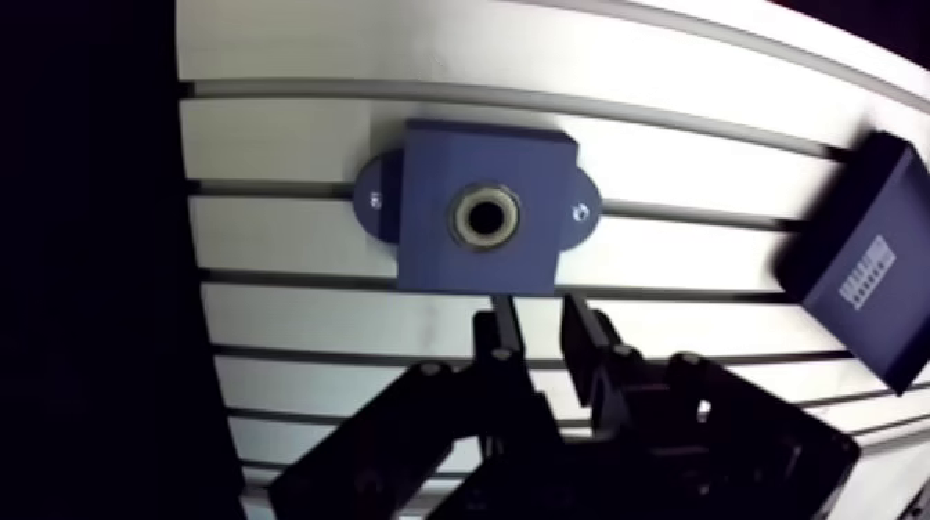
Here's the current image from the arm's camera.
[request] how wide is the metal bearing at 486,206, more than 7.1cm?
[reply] No.
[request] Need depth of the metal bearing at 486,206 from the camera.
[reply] About 0.233m.
